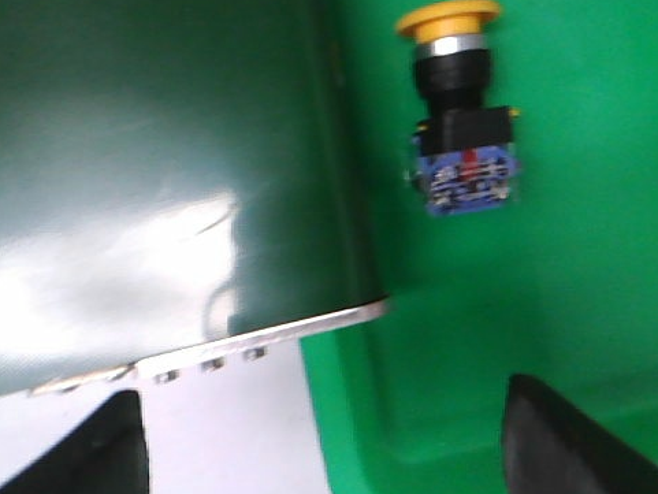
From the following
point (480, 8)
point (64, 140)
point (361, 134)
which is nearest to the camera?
point (64, 140)

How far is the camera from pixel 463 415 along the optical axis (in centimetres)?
27.5

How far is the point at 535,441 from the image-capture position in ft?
0.326

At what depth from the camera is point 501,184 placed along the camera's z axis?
0.807 feet

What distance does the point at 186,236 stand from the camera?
0.203m

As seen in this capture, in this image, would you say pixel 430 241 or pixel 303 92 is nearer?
pixel 303 92

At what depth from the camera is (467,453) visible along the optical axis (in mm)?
274

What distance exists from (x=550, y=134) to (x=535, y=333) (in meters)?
0.080

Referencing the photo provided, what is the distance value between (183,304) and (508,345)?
0.139m

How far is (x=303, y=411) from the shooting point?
0.275 meters

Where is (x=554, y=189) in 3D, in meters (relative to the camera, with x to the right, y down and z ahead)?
(0.091, -0.023, 0.275)

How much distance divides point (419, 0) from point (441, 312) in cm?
12.6

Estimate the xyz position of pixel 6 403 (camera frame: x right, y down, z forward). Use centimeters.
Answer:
(-12.9, 6.2, 26.9)

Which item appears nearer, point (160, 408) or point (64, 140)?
point (64, 140)

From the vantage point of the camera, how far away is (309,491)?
275 millimetres

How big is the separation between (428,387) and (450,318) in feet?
0.097

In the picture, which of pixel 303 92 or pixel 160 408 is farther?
pixel 160 408

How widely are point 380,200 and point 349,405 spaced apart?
0.082 m

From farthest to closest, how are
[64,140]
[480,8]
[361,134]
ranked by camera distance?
[361,134], [480,8], [64,140]

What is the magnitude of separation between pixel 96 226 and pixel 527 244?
0.167 m

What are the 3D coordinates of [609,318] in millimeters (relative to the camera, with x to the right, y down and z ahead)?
(114, 29, 277)

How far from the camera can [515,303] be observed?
0.901ft

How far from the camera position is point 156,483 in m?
0.273
